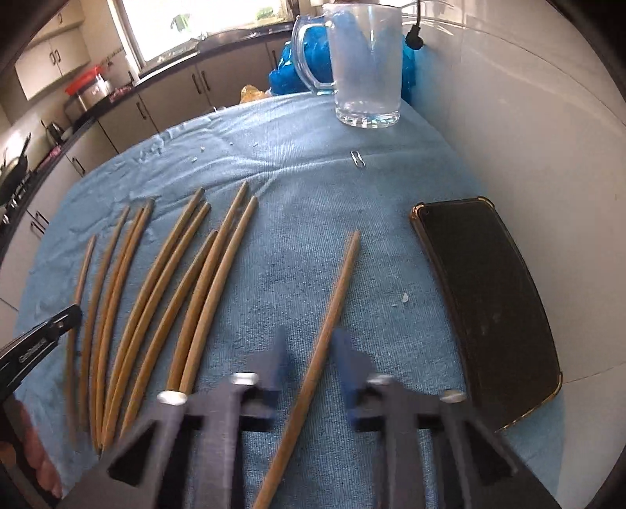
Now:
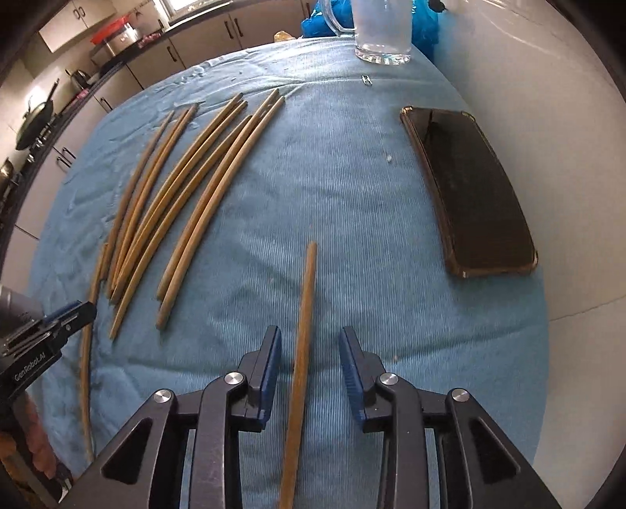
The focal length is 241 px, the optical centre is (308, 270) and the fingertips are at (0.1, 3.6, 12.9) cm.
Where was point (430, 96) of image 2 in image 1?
[435, 174]
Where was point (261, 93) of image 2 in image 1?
[227, 189]
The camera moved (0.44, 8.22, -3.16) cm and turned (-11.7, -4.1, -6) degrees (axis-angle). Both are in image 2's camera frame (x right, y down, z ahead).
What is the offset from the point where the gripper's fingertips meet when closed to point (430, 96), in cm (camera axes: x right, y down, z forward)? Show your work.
Match in image 1: (435, 174)
Lens distortion: too large to triangulate
Estimated depth ≈ 18.6 cm
Right of the camera ≈ 13.4 cm
Down from the camera ≈ -19.0 cm
Offset = (right, down, depth) - fingertips = (13.4, -19.0, 18.6) - (0.1, 3.6, 12.9) = (13.3, -22.6, 5.7) cm
Would the fingertips close on that exact spot? no
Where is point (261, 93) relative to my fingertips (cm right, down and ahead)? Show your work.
Match in image 1: (227, 189)
Lens distortion: too large to triangulate
Estimated depth ≈ 21.8 cm
Right of the camera ≈ -5.4 cm
Down from the camera ≈ -20.3 cm
Offset = (right, down, depth) - fingertips = (-5.4, -20.3, 21.8) - (0.1, 3.6, 12.9) = (-5.5, -23.9, 8.9) cm
Would the fingertips close on that exact spot? no
